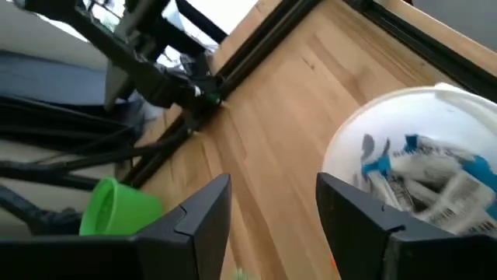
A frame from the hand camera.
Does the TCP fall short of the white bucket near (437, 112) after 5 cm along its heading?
yes

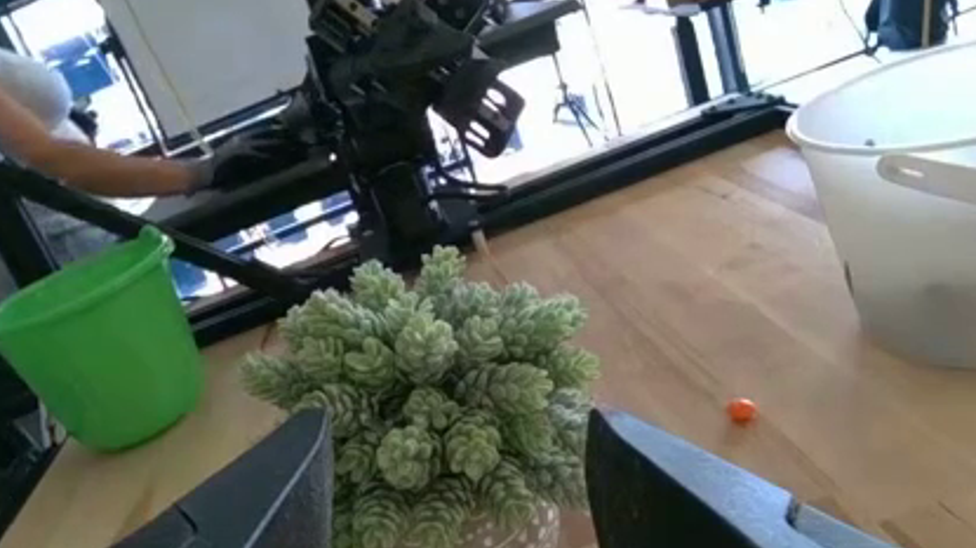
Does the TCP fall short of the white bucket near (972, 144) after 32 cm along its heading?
no

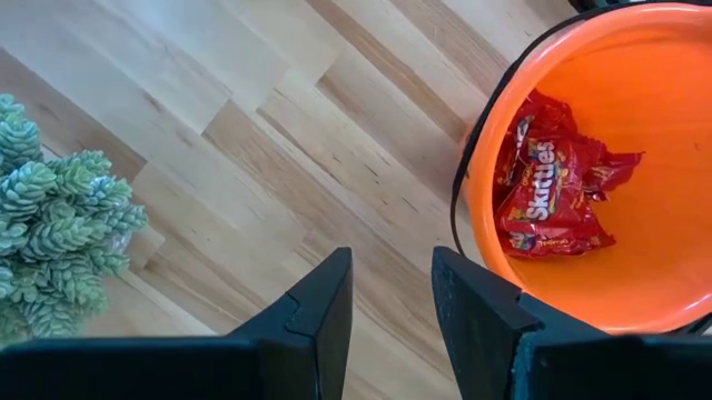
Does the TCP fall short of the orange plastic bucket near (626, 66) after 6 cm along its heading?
yes

